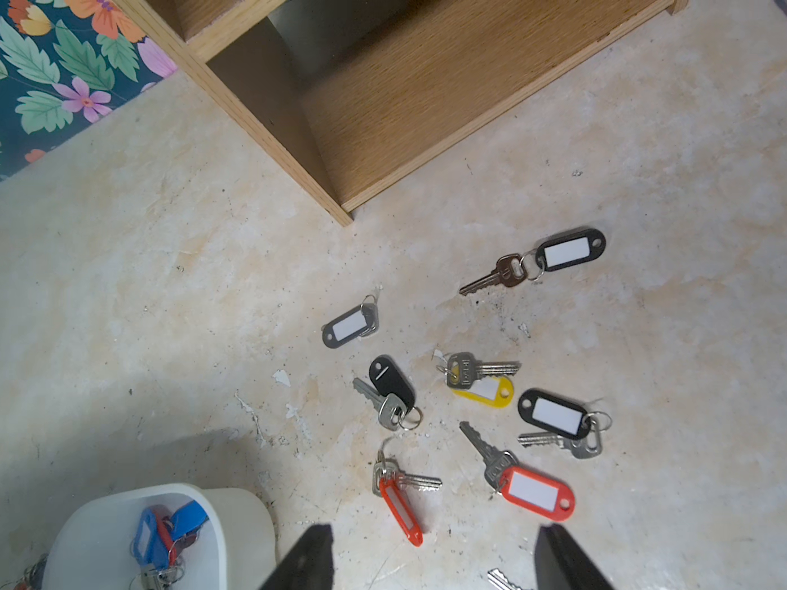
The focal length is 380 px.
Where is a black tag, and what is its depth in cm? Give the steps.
Pixel: (385, 374)
Edges: (373, 360), (410, 410)
Span in the image = √((410 - 373)² + (410 - 360)²) = 62 px
Real span ≈ 4.8 cm
Depth = focal length · real span / span in the image = 380 · 4.8 / 62 = 29.4 cm
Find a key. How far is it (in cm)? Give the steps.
Pixel: (509, 273)
Edges: (463, 286), (523, 266)
Span in the image = √((523 - 463)² + (286 - 266)²) = 63 px
Real span ≈ 4.7 cm
Depth = focal length · real span / span in the image = 380 · 4.7 / 63 = 28.3 cm
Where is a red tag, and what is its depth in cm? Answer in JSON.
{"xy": [527, 489], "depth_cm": 25.2}
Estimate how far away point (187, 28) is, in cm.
17.9
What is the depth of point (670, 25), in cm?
29.9
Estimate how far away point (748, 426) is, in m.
0.228
